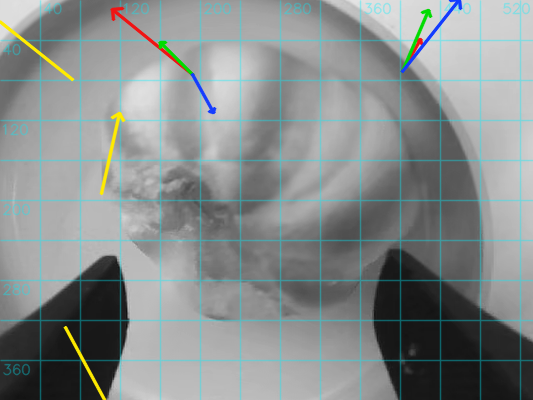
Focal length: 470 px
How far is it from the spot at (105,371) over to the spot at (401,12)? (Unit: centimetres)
approximately 15.2 cm
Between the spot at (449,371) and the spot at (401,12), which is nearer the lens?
the spot at (449,371)
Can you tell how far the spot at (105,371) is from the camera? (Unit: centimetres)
approximately 10.6 cm
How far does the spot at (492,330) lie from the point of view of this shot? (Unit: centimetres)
approximately 8.3 cm
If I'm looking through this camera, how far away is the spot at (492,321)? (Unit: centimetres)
approximately 8.7 cm
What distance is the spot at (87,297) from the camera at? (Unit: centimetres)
approximately 9.6 cm
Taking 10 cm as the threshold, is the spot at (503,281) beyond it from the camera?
yes
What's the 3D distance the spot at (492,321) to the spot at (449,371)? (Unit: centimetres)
approximately 1.3 cm
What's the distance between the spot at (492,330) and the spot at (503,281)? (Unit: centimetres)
approximately 11.1 cm
